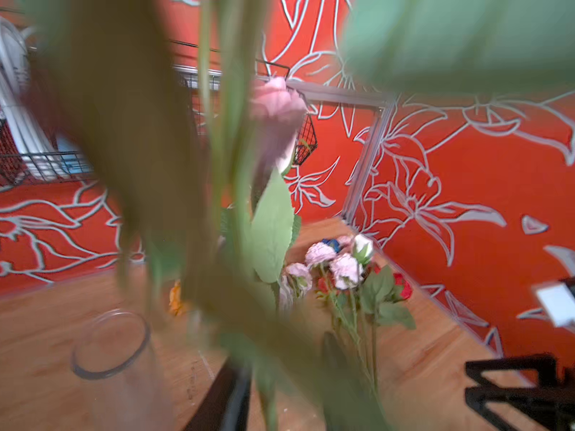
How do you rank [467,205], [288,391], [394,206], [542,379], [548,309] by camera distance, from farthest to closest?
[394,206]
[467,205]
[542,379]
[548,309]
[288,391]

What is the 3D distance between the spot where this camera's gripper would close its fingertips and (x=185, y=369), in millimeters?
409

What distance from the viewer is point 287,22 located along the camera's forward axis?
47.8 centimetres

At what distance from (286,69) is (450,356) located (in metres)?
0.680

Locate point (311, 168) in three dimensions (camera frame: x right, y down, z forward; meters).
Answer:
(0.073, -0.135, 0.734)

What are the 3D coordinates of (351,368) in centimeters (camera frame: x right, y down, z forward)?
(2.0, 4.6, 7.9)

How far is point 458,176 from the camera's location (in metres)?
0.619

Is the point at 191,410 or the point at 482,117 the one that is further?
the point at 482,117

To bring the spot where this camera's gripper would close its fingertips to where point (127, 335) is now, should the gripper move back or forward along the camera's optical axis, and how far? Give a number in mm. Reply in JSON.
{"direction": "forward", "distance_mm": 151}

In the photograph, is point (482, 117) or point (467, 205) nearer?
point (482, 117)

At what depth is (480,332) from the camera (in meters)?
0.638

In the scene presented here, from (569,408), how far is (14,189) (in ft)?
2.414

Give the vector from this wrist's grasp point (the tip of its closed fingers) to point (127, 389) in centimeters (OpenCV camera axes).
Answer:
(-15.8, 11.4, 14.9)

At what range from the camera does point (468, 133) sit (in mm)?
585

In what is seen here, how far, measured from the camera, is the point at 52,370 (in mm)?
375

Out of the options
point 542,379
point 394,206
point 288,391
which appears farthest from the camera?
point 394,206

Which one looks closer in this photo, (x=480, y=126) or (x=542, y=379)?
(x=542, y=379)

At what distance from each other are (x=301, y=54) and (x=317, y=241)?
0.475 metres

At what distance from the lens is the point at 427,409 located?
438 millimetres

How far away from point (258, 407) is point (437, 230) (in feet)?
1.974

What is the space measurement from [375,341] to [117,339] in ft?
1.442

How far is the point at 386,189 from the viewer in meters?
0.797

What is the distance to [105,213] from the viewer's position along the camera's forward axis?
1.619 ft

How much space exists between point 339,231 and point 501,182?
429 mm

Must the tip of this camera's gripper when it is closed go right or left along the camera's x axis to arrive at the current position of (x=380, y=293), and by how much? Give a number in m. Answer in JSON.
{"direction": "right", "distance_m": 0.208}

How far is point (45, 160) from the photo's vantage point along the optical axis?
0.284 metres

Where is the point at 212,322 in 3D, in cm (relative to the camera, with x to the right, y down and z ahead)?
(-2.9, 3.9, 9.6)
